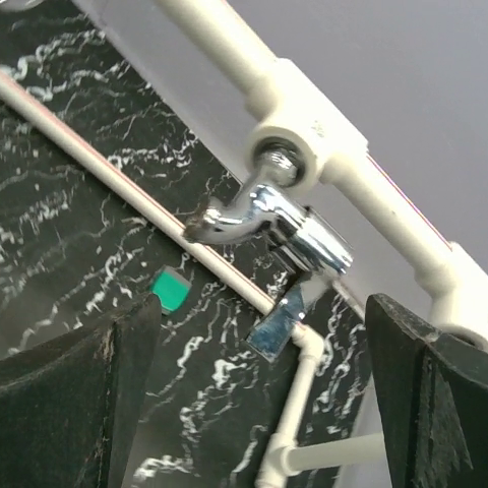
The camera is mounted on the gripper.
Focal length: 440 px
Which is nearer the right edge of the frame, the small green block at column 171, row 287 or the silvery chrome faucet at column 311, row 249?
The silvery chrome faucet

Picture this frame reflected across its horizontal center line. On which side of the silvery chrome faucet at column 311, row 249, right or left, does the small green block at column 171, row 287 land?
Left

